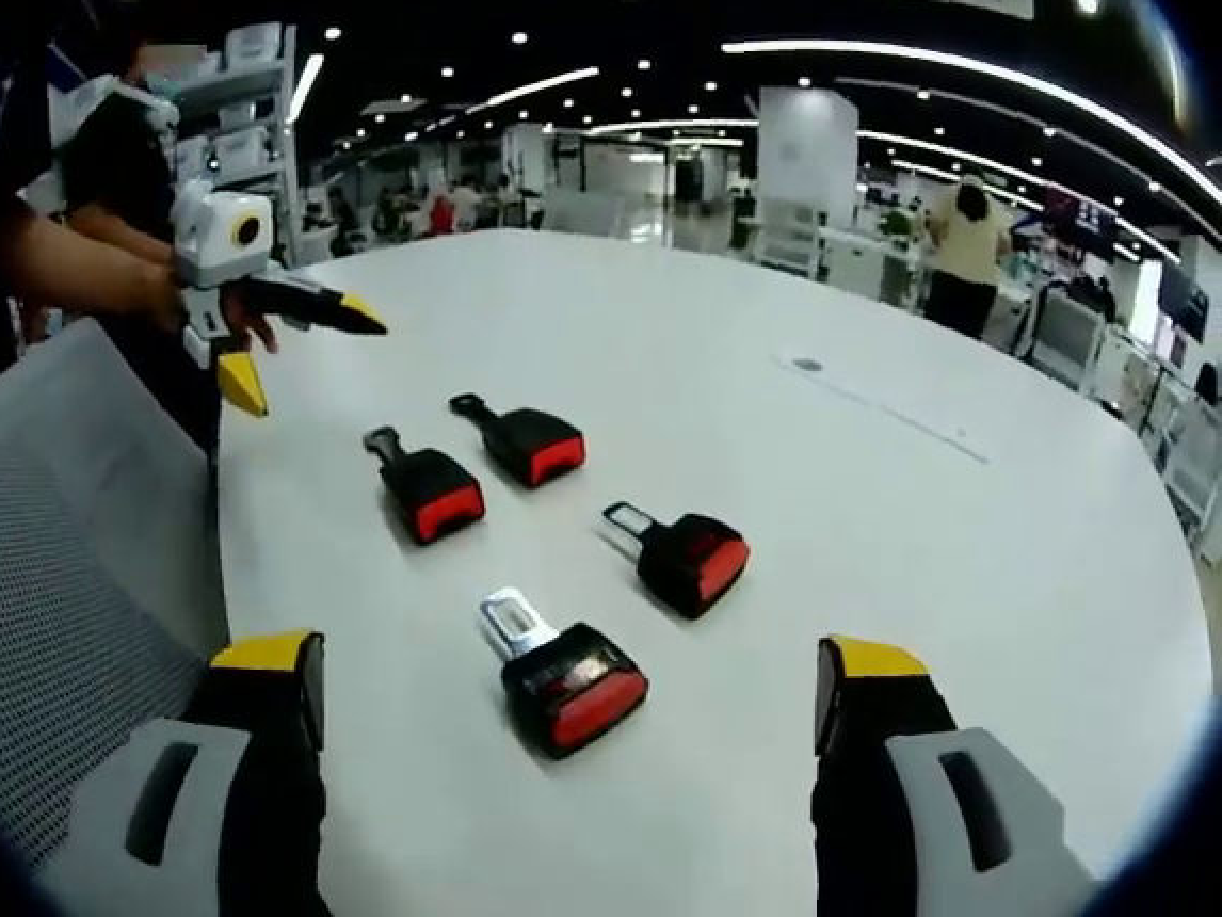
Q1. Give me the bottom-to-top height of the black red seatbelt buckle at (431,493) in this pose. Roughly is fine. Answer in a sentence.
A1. I'd say 33 mm.

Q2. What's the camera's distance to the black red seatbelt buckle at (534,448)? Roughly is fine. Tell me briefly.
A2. Maybe 303 mm.

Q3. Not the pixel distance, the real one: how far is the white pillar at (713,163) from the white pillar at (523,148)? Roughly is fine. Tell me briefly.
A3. Close to 2633 mm.

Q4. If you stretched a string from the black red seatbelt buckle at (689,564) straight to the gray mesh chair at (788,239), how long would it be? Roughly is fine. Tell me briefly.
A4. Estimated: 3535 mm.

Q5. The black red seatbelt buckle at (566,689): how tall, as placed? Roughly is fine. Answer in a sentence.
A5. Its top is 32 mm up.

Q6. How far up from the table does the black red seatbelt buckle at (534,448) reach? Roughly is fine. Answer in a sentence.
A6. It stands 31 mm high.

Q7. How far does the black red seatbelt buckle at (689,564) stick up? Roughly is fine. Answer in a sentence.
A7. I'd say 30 mm.

